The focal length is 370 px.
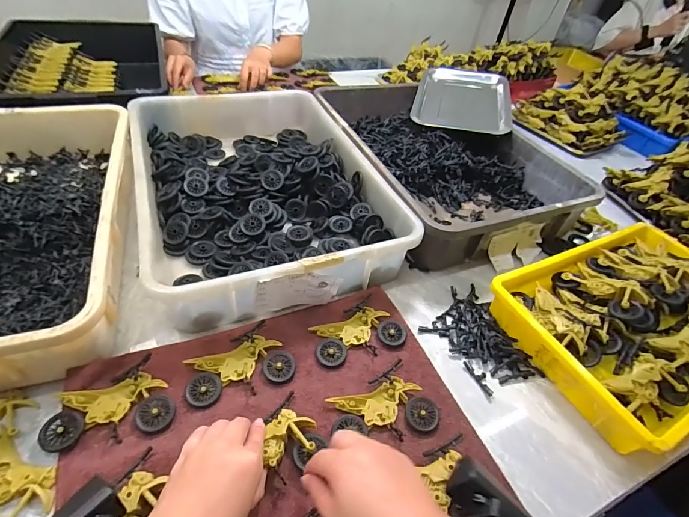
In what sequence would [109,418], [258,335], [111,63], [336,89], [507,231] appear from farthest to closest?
[111,63] > [336,89] > [507,231] > [258,335] > [109,418]

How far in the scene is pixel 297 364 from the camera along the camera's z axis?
0.447m

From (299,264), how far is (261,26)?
993 millimetres

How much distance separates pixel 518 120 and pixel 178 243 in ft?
3.022

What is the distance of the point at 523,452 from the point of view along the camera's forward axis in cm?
40.8

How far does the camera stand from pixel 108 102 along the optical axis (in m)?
0.696

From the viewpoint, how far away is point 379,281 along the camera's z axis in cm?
55.0

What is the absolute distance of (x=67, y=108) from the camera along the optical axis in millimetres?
678

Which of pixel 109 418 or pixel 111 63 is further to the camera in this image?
pixel 111 63

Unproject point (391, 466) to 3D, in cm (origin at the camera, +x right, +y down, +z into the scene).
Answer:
(3.6, 16.1, 28.8)

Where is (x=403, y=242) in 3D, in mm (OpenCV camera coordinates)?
(80, -21, 503)

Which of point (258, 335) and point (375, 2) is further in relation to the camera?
point (375, 2)

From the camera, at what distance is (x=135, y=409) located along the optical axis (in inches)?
15.34

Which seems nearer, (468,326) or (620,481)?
(620,481)

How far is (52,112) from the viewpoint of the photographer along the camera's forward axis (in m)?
0.673

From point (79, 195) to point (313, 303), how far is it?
391mm

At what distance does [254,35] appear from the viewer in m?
1.130

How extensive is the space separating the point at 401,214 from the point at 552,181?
1.185 ft

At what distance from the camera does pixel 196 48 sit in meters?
1.172

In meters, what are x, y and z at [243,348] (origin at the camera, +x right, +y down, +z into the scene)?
(-0.121, 0.108, 0.447)

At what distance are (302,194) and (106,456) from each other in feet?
1.463

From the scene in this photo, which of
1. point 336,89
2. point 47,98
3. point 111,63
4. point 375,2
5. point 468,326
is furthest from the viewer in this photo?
point 375,2

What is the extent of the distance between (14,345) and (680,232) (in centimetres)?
97.3
